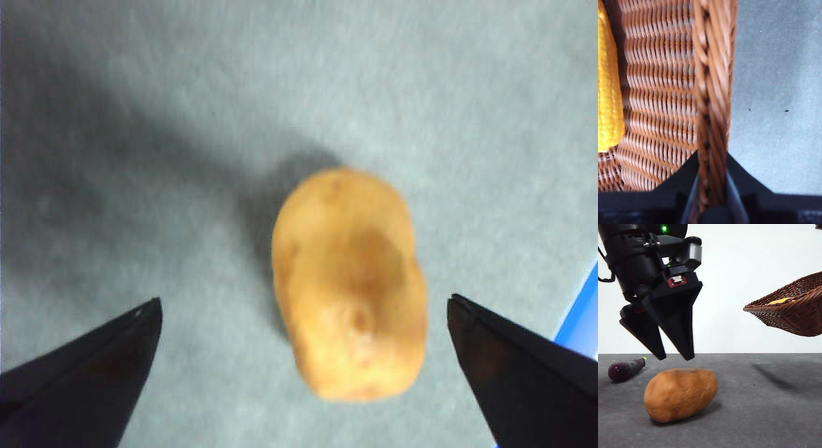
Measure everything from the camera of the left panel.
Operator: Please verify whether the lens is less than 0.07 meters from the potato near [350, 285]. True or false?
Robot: false
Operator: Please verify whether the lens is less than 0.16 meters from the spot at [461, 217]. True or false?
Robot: false
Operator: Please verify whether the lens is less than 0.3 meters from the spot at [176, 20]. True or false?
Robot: true
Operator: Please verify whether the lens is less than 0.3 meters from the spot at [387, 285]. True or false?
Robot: true
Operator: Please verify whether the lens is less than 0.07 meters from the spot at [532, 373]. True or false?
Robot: false
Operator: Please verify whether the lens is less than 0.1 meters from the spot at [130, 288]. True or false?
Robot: false
